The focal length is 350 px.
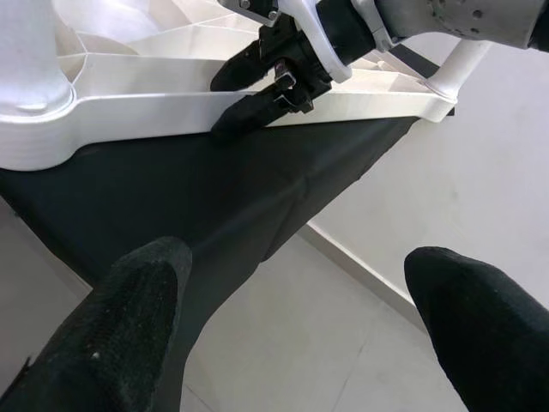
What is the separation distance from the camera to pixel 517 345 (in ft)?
0.203

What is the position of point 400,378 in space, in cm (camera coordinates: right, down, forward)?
(31.2, 44.0, 88.4)

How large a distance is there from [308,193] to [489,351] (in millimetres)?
238

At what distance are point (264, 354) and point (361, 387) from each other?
25.1 centimetres

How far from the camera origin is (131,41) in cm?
26.0

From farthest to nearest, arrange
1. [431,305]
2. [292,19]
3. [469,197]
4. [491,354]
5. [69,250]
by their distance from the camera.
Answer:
[469,197] > [292,19] > [69,250] > [431,305] > [491,354]

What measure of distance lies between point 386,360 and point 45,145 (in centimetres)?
93.3

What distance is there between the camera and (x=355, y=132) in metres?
0.391

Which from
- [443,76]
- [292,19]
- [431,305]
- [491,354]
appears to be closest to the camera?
[491,354]

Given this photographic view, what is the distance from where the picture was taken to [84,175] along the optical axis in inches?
7.75

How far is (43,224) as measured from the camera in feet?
0.570

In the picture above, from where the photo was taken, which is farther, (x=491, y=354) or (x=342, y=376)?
(x=342, y=376)

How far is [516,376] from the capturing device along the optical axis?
2.42 inches

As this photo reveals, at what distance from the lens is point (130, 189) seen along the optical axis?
0.665ft

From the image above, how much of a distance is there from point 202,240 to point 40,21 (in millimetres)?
126

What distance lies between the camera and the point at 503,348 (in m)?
0.064

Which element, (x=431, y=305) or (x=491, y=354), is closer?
(x=491, y=354)

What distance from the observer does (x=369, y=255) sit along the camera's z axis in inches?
40.97

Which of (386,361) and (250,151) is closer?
(250,151)

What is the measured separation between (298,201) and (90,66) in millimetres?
174

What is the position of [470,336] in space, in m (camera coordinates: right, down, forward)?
(0.039, 0.027, 0.071)

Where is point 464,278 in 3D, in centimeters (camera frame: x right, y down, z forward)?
(4.2, 1.6, 7.8)

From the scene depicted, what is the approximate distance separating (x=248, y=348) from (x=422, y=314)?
806 mm
